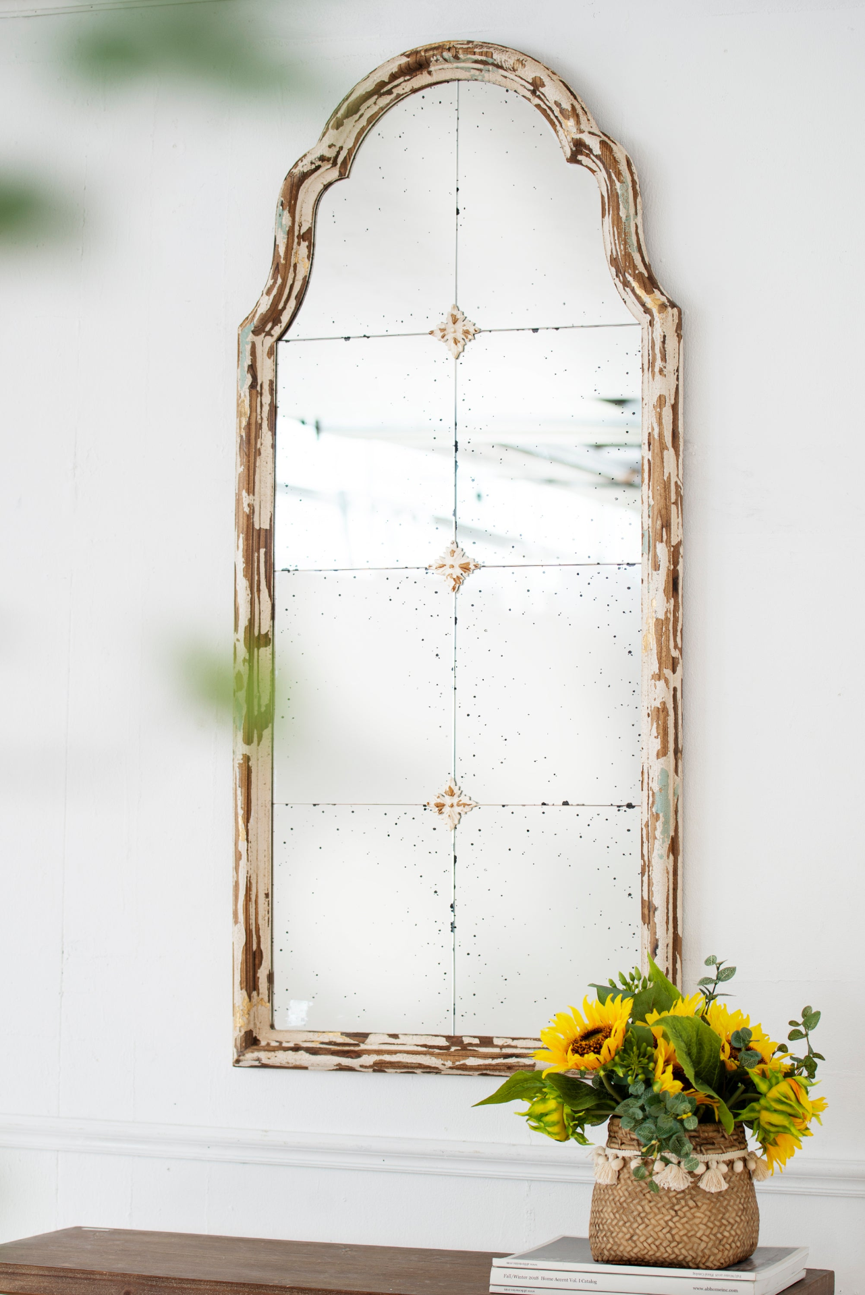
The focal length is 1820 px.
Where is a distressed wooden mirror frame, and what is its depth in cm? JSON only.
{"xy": [258, 554], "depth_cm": 244.0}
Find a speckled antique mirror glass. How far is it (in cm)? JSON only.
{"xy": [446, 605], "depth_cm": 241.5}
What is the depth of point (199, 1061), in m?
2.41
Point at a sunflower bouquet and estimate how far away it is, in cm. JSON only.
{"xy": [671, 1078], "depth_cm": 187.1}
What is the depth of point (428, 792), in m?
2.39
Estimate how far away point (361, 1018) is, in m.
2.37
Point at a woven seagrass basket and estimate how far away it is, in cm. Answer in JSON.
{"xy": [675, 1211], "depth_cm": 190.1}
